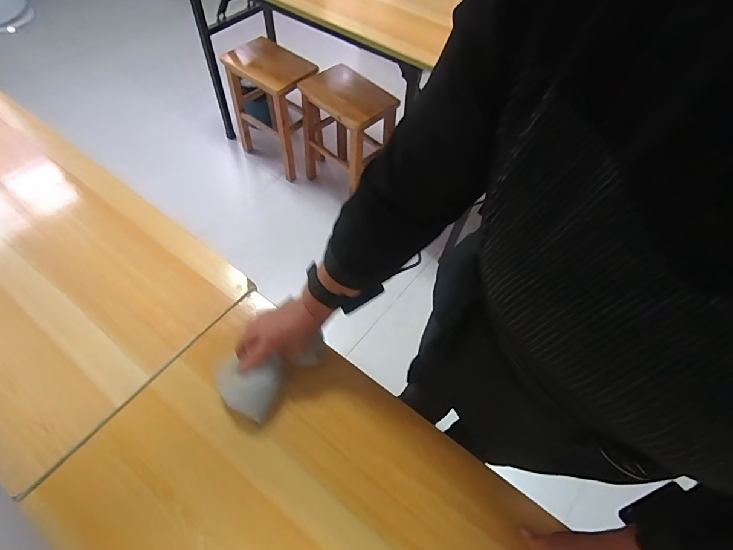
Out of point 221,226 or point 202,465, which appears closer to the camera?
point 202,465

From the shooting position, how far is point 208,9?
4.376 feet

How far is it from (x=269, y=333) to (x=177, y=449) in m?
0.188

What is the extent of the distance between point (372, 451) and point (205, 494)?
21.7 cm

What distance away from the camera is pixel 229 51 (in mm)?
1425

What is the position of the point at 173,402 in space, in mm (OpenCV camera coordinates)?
(-263, 173, 526)

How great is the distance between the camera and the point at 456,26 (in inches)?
10.53

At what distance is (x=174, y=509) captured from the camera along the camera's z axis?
0.464 metres

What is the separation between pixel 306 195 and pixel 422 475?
4.321ft

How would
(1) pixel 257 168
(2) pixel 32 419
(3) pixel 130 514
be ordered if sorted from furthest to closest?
1. (1) pixel 257 168
2. (2) pixel 32 419
3. (3) pixel 130 514

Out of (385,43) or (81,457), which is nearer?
(81,457)

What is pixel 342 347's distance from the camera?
4.223ft

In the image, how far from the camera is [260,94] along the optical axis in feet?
5.181

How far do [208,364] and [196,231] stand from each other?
36.89 inches

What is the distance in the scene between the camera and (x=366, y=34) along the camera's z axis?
1.023 metres

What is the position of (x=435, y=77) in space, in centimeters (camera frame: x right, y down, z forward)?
(5.5, -15.5, 30.4)

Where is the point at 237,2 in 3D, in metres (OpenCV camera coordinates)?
(-0.466, -0.979, 1.390)

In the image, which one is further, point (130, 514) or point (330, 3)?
point (330, 3)

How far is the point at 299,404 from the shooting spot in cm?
54.3

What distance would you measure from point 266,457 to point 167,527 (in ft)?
0.428

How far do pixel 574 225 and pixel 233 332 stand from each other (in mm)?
484

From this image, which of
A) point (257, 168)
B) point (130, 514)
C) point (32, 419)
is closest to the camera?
point (130, 514)

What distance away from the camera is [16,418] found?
21.13 inches
